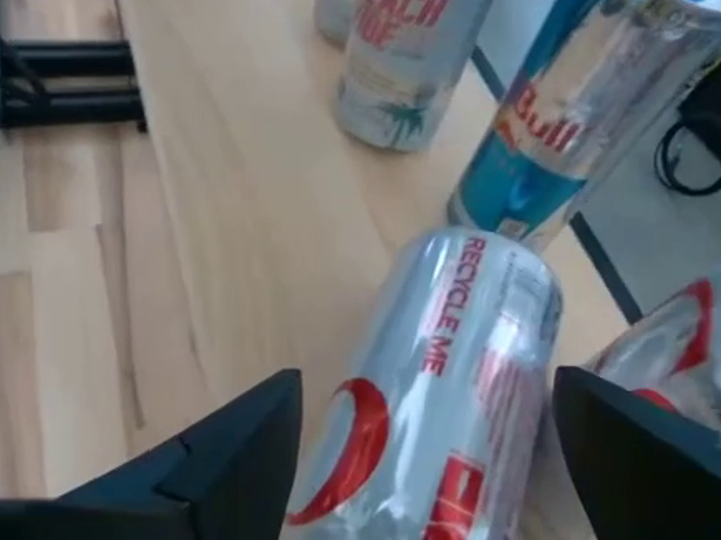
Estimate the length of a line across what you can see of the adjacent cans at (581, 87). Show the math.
Physical span ≈ 5.1 cm
Edges: (533, 43), (637, 138)
Apparent span = √((637 − 533)² + (138 − 43)²) = 141 px
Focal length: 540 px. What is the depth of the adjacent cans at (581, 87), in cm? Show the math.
Depth = focal length × physical span / apparent span = 540 × 5.1 / 141 = 19.5 cm
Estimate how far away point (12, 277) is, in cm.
34.9
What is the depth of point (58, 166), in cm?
39.9
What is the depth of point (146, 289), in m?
0.369
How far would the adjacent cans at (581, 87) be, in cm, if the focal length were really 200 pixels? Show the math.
Depth = focal length × physical span / apparent span = 200 × 5.1 / 141 = 7.2 cm
